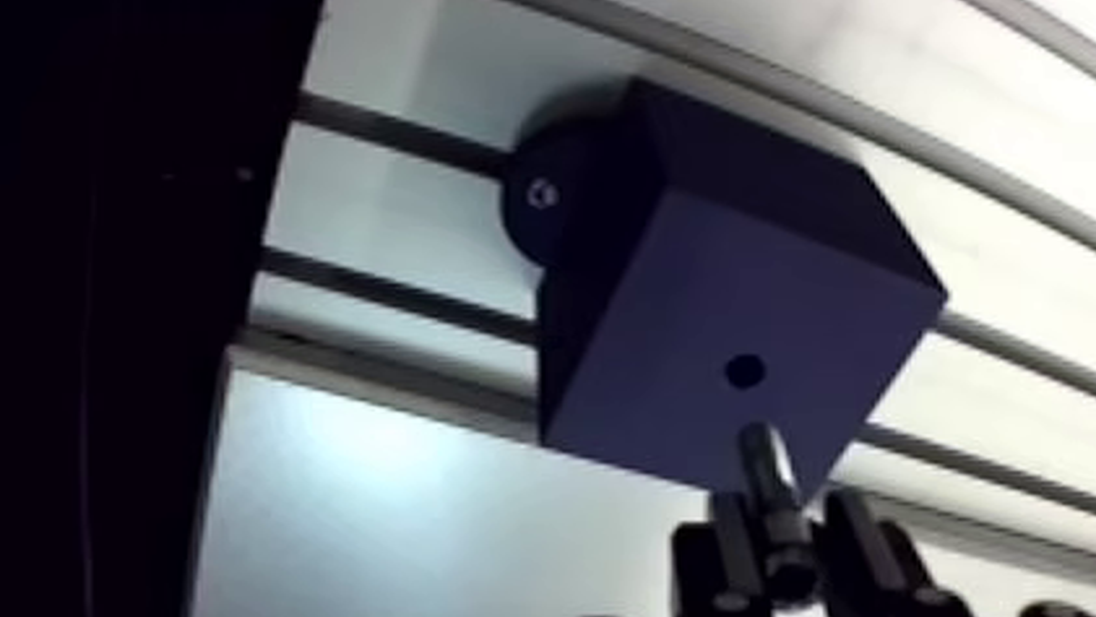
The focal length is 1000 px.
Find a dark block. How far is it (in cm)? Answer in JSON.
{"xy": [740, 298], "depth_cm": 22.0}
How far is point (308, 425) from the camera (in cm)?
30.3
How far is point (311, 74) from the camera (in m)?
0.24
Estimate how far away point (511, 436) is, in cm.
31.8
